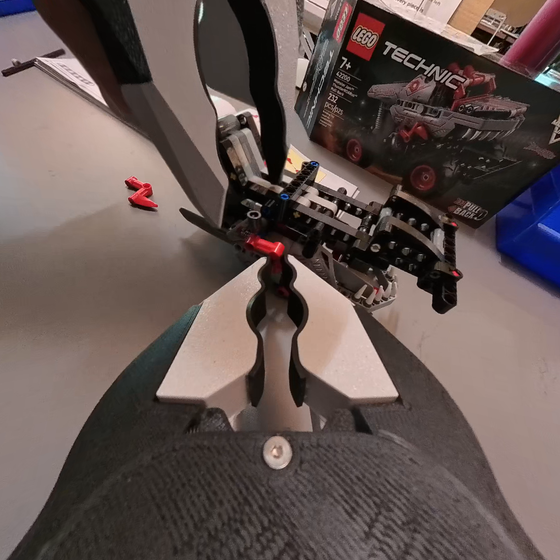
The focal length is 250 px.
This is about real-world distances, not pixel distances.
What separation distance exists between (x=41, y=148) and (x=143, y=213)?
0.376ft

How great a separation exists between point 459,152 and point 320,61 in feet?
0.686

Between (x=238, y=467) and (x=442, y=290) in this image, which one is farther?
(x=442, y=290)

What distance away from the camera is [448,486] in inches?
1.79

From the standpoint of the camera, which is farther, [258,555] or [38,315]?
[38,315]

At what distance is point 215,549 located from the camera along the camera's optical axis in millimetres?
38

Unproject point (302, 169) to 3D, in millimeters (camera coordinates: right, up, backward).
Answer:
(15, 72, -160)

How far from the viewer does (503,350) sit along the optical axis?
9.04 inches

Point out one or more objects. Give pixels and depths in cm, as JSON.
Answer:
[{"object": "red connector", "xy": [265, 245], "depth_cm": 14.5}]

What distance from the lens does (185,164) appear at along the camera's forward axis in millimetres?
95

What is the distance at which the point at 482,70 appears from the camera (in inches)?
9.46

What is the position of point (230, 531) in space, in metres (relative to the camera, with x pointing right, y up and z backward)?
(-0.008, -0.041, -0.040)

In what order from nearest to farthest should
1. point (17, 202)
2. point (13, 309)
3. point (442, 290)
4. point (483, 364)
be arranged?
point (442, 290) < point (13, 309) < point (17, 202) < point (483, 364)

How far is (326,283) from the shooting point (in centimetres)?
10.7

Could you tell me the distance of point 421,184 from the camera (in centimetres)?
33.0

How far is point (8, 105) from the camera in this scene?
23.6 centimetres

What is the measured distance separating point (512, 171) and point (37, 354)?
1.479 feet

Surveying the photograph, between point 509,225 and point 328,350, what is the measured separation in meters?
0.380
